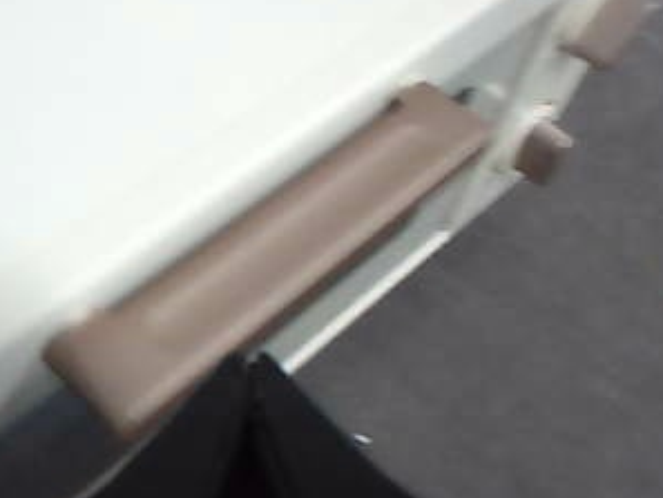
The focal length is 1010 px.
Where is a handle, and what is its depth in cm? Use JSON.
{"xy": [137, 351], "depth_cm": 22.6}
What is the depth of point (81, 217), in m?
0.232
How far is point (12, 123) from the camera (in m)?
0.246
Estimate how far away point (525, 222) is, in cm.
50.7
